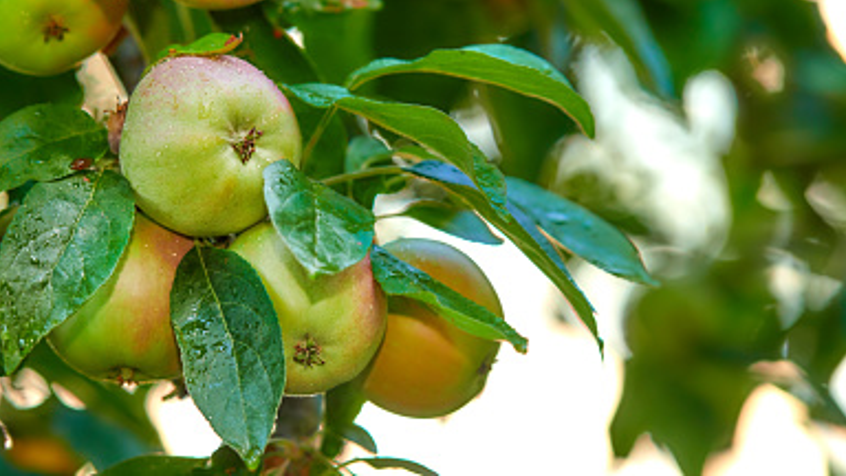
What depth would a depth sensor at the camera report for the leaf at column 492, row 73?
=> 24.3 inches
